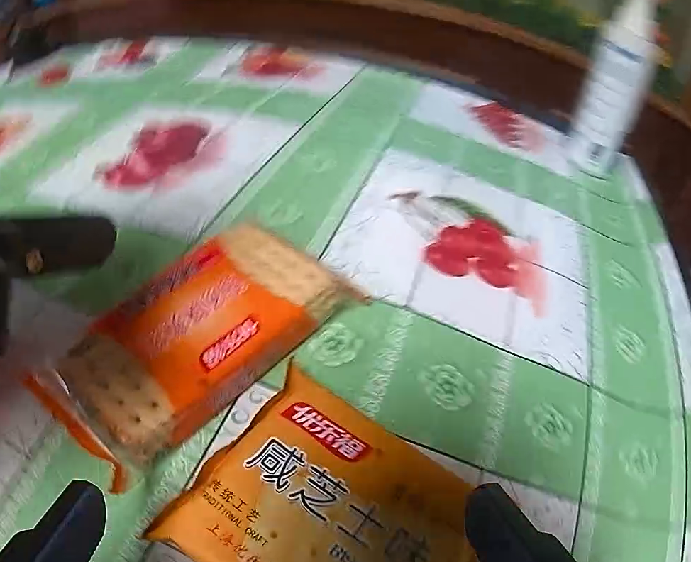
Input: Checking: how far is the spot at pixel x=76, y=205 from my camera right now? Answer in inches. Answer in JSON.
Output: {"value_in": 8.6}
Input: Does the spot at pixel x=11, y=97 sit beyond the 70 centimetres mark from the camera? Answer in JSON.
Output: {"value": false}
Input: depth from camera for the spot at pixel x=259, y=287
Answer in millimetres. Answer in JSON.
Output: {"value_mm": 158}
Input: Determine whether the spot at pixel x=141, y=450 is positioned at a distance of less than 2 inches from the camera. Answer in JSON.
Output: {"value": false}
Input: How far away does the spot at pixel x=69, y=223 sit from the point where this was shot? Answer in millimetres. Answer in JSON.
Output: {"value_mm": 111}
